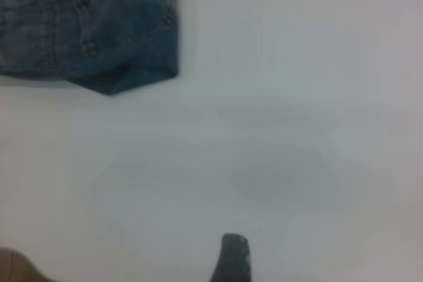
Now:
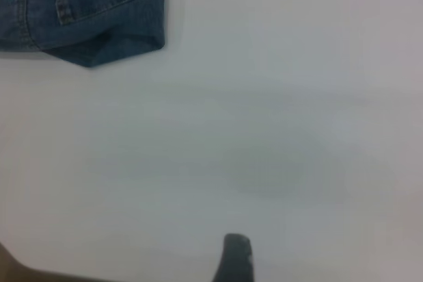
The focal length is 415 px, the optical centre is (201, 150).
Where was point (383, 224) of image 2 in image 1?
[382, 240]
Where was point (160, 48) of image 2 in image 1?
[174, 76]
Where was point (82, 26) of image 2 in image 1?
[104, 58]
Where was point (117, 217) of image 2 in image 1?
[135, 233]
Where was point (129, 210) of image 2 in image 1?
[146, 227]
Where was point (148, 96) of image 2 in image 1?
[163, 121]
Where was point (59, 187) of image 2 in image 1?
[81, 205]
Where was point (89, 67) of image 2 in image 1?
[110, 94]
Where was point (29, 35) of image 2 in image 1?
[55, 67]
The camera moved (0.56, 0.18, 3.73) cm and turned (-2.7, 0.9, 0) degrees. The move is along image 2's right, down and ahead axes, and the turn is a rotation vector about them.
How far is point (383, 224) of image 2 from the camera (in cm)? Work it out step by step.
Same point in image 1: (382, 240)
Lens distortion: small
Corrected for the turn = (382, 240) rotated by (2.7, -0.9, 0) degrees = (373, 219)
Shift in x = 373 - 383 = -10 px
Pixels from centre = 373 - 201 = 172 px
Depth = (focal length * move right - pixels from centre * move ahead) / shift = (415 * 0.56 - 172 * 3.73) / (-10) = (232.4 - 641.56) / (-10) = -409.16 / (-10) = 40.9 cm
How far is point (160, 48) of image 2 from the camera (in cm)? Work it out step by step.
Same point in image 1: (174, 76)
Lens distortion: small
Corrected for the turn = (174, 76) rotated by (2.7, -0.9, 0) degrees = (167, 56)
Shift in y = 56 - 48 = 8 px, too small to triangulate
Depth by eye ≈ 49.4 cm
